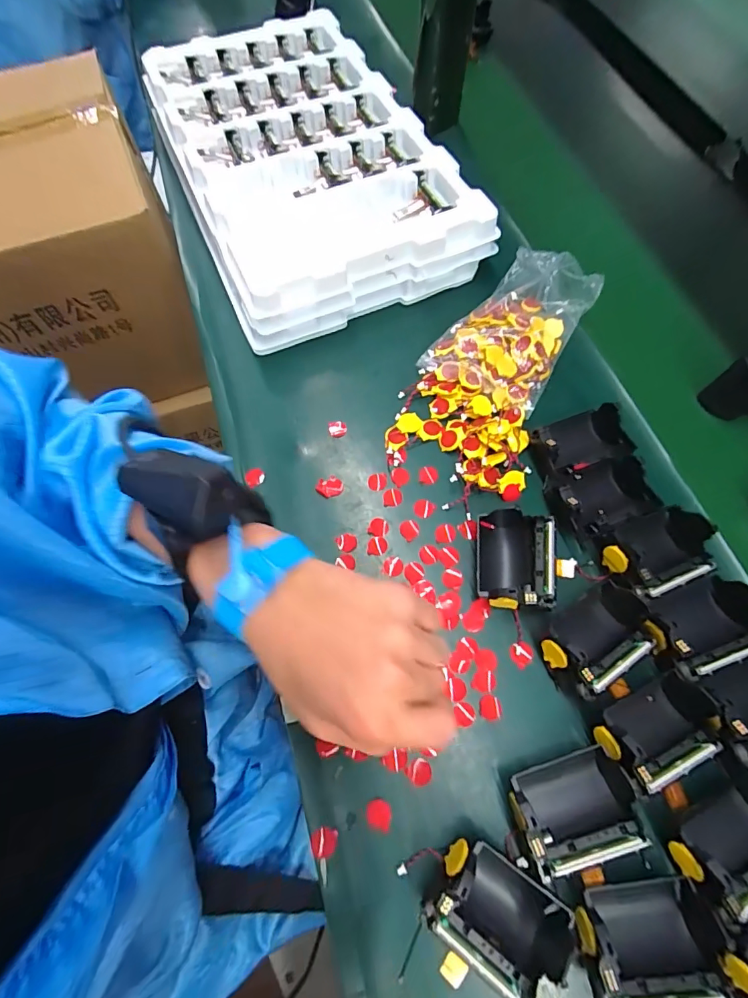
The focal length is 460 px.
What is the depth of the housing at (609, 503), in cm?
35.8
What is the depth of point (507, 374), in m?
0.389
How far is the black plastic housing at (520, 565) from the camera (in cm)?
34.3
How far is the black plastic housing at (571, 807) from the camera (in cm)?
28.3
